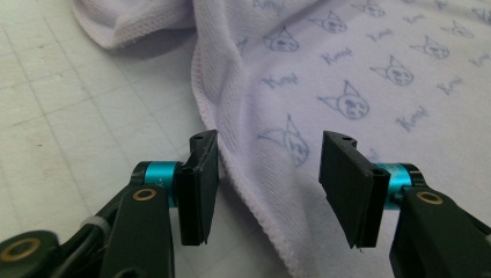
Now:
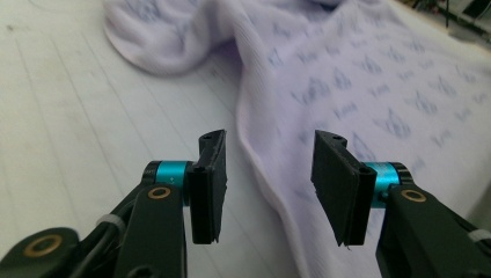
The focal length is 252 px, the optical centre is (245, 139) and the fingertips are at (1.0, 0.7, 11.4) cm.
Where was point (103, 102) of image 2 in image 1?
[76, 114]
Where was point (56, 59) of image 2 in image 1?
[10, 58]
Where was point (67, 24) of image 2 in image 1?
[25, 9]
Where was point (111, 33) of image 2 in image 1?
[83, 16]
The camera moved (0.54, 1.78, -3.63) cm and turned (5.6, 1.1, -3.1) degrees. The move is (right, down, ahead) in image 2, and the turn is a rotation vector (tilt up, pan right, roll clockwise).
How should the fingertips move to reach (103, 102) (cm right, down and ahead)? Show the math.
Same point in image 1: (76, 114)
Lens distortion: small
Without the rotation = (76, 114) rotated by (-5.6, -1.1, 3.1) degrees = (71, 129)
Disparity in x = 71 - 103 = -32 px
Pixels from centre = 71 - 245 = -174 px
Depth = (focal length × move right - pixels from centre × move ahead) / disparity = (252 × 0.54 - (-174) × (-3.63)) / (-32) = (136.08 - 631.62) / (-32) = -495.54 / (-32) = 15.5 cm
Right of the camera = (x - centre x) × depth / focal length = (103 - 245) × 15.5 / 252 = -8.7 cm
Down from the camera = (y - centre y) × depth / focal length = (102 - 139) × 15.5 / 252 = -2.3 cm
From the fingertips = (right, down, depth) - fingertips = (-8.7, -2.3, 15.5) - (1.0, 0.7, 11.4) = (-9.7, -3.0, 4.1) cm
Between the fingers? no
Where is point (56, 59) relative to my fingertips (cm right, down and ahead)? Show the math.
Same point in image 1: (10, 58)
Lens distortion: small
Without the rotation = (10, 58) rotated by (-5.6, -1.1, 3.1) degrees = (12, 71)
Disparity in x = 12 - 56 = -44 px
Pixels from centre = 12 - 245 = -233 px
Depth = (focal length × move right - pixels from centre × move ahead) / disparity = (252 × 0.54 - (-233) × (-3.63)) / (-44) = (136.08 - 845.79) / (-44) = -709.71 / (-44) = 16.1 cm
Right of the camera = (x - centre x) × depth / focal length = (56 - 245) × 16.1 / 252 = -12.1 cm
Down from the camera = (y - centre y) × depth / focal length = (59 - 139) × 16.1 / 252 = -5.1 cm
From the fingertips = (right, down, depth) - fingertips = (-12.1, -5.1, 16.1) - (1.0, 0.7, 11.4) = (-13.1, -5.8, 4.7) cm
Between the fingers? no
